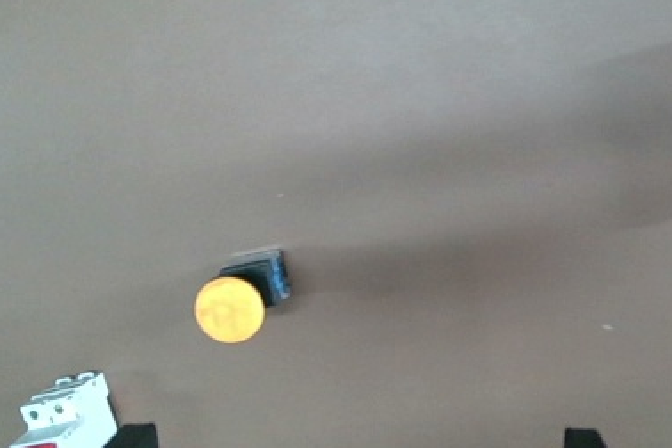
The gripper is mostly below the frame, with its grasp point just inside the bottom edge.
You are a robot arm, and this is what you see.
The straight-line distance between the gripper tips and the yellow button is 24.4 cm.
